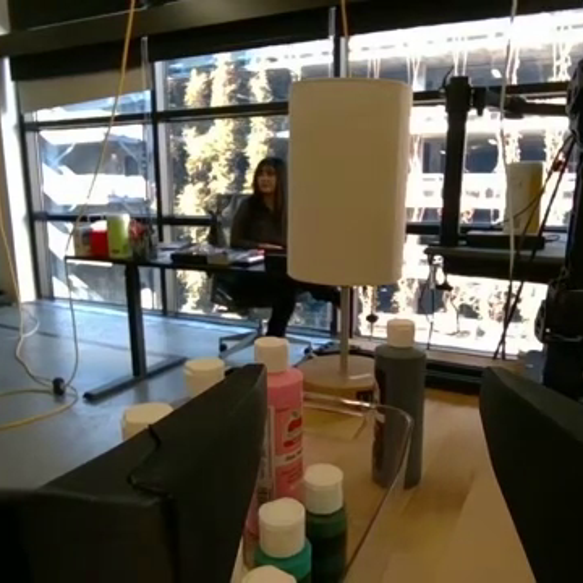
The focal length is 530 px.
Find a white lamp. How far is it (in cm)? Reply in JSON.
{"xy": [348, 112], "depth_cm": 60.7}
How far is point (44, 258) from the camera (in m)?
4.62
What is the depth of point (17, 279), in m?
4.53
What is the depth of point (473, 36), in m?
3.11
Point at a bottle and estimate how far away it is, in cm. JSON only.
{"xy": [400, 365], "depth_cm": 48.4}
